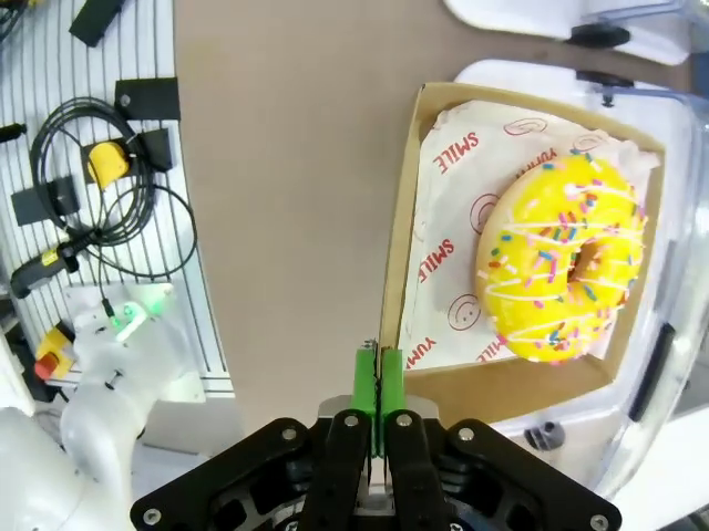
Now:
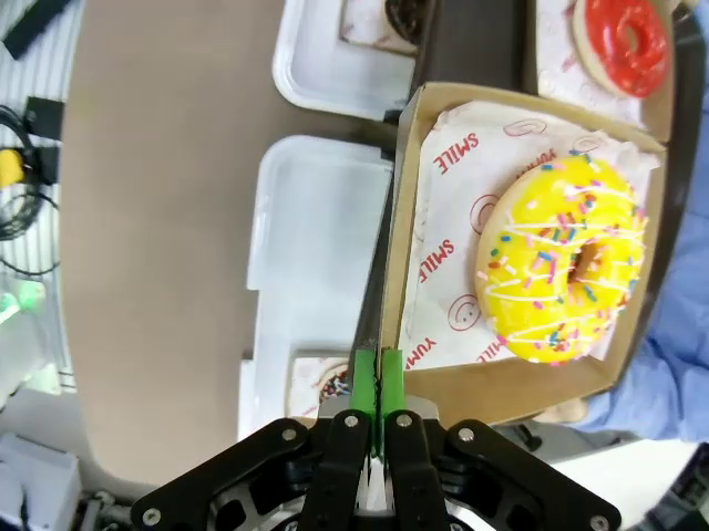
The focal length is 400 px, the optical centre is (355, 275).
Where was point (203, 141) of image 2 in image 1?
[368, 77]
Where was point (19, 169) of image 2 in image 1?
[122, 162]
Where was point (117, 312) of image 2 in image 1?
[284, 298]
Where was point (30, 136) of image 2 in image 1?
[128, 122]
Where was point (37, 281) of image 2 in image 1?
[163, 282]
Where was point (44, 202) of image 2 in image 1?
[160, 193]
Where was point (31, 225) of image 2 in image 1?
[147, 221]
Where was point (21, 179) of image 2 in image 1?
[127, 172]
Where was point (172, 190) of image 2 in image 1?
[339, 141]
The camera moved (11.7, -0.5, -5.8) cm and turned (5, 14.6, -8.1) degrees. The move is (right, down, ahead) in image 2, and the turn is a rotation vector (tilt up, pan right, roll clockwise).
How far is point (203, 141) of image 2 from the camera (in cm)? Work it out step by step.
Same point in image 1: (368, 77)
Lens distortion: too large to triangulate
Depth by eye ≈ 40.5 cm
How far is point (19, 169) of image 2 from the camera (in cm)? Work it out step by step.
Same point in image 1: (122, 162)
Lens distortion: too large to triangulate
Depth by eye ≈ 44.7 cm
